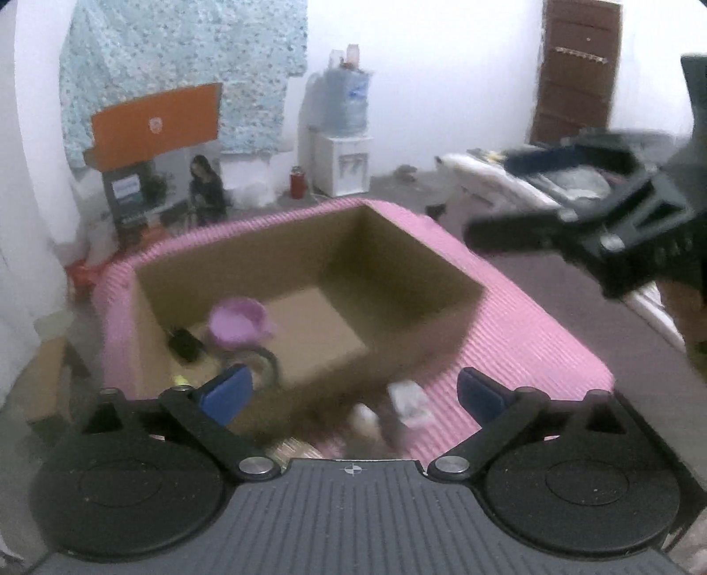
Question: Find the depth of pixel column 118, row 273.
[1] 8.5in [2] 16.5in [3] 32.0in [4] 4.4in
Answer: 2

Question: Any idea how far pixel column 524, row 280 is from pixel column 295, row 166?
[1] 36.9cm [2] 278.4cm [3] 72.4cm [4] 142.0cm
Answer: 4

